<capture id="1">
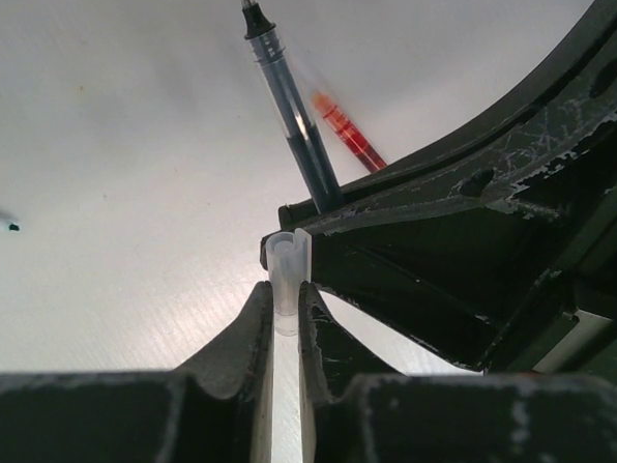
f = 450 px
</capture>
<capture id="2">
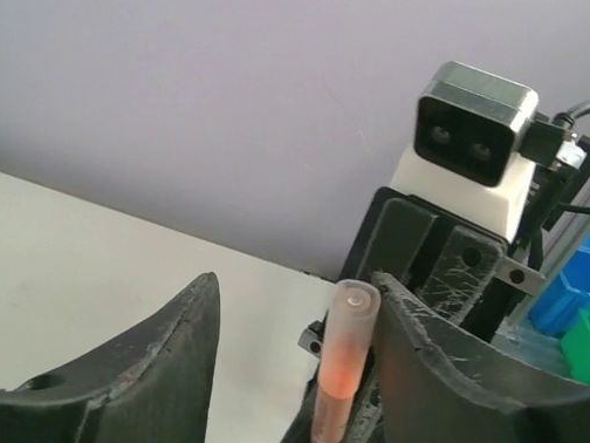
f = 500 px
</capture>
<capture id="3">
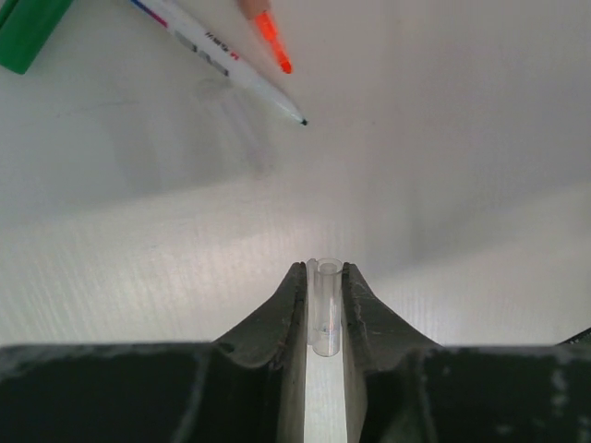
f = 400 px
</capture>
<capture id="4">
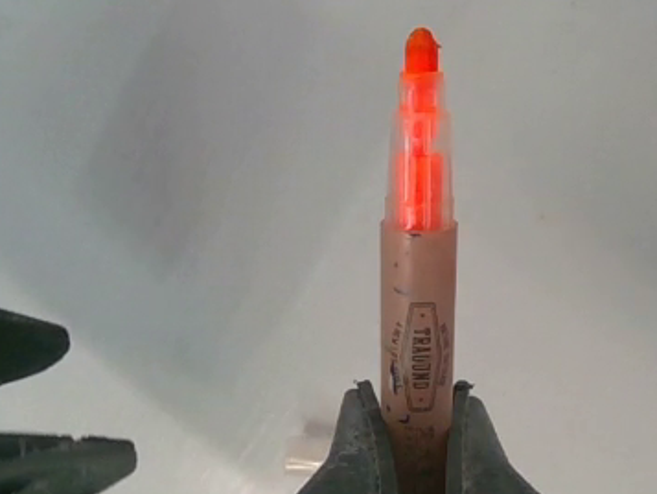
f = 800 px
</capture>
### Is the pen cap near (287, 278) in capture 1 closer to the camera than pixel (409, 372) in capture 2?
No.

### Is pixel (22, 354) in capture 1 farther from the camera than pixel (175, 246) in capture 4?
No.

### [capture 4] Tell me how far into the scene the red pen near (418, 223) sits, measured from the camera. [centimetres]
Roughly 10.9 centimetres.

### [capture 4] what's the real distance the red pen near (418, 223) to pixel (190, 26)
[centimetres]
Roughly 19.3 centimetres.

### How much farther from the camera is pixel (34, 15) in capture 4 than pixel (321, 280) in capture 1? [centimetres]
15.1 centimetres.

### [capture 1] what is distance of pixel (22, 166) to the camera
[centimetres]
Roughly 19.7 centimetres.

